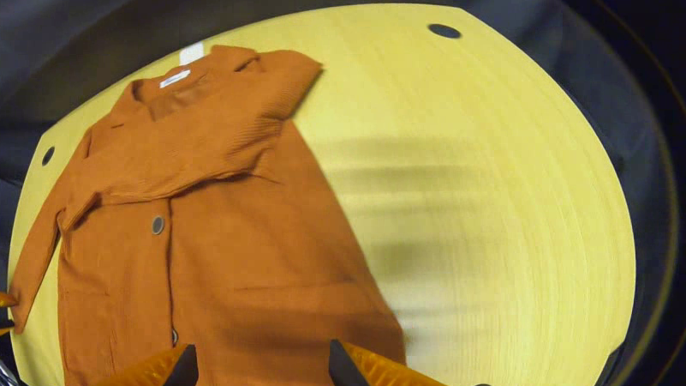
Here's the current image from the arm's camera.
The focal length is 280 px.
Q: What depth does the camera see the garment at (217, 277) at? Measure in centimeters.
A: 20.9 cm
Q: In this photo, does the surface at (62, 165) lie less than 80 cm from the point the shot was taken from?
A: yes
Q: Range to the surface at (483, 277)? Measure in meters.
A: 0.205 m
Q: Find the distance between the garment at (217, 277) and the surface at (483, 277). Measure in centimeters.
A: 23.2 cm
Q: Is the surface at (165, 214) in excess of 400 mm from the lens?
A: no
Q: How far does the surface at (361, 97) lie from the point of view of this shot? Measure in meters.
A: 0.300 m
